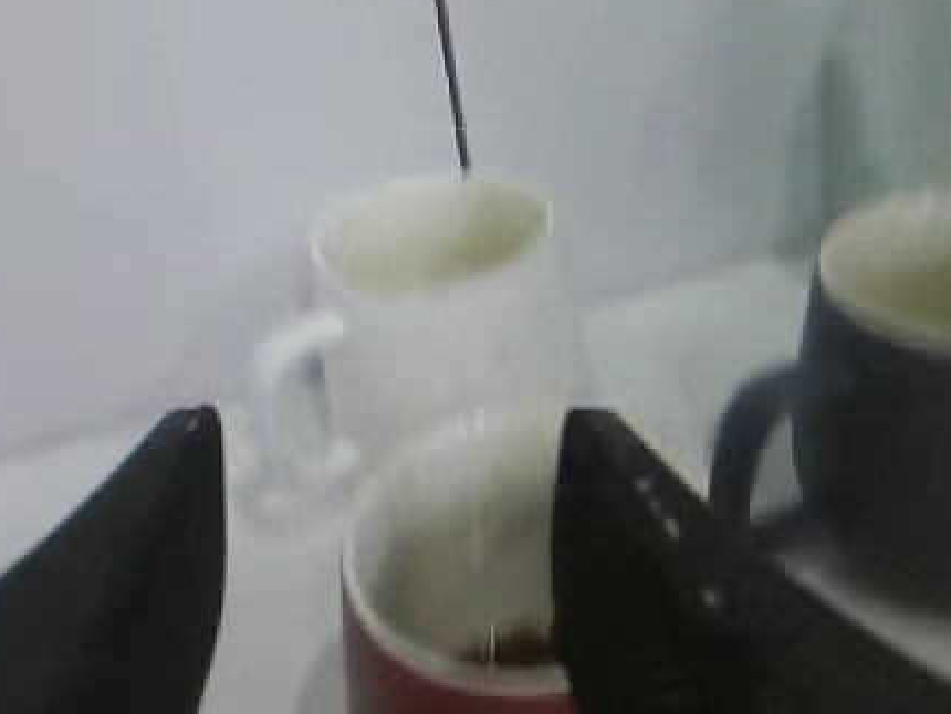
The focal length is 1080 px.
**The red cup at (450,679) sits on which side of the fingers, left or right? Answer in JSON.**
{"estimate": "right"}

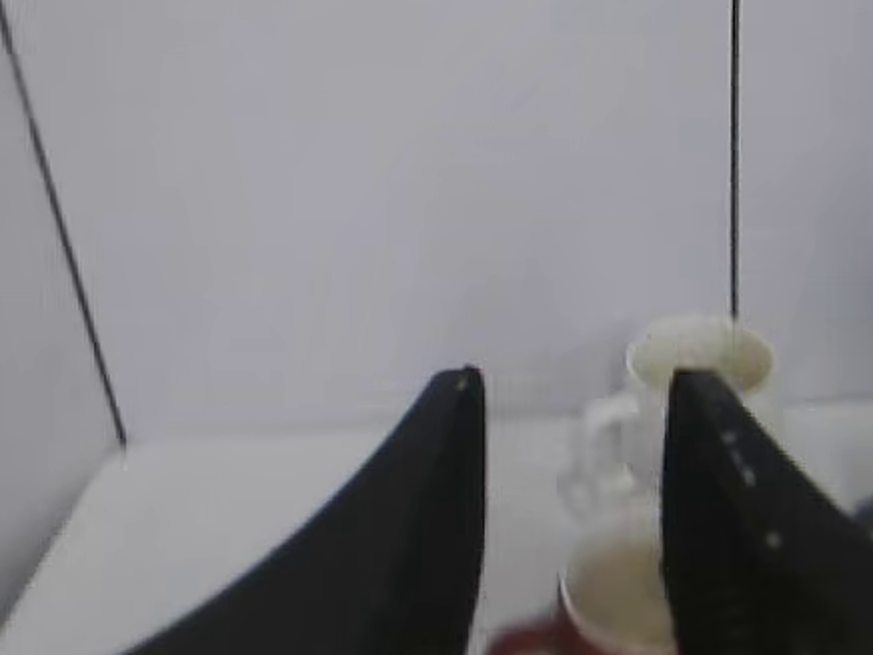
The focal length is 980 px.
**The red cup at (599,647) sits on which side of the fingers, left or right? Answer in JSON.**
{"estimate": "right"}

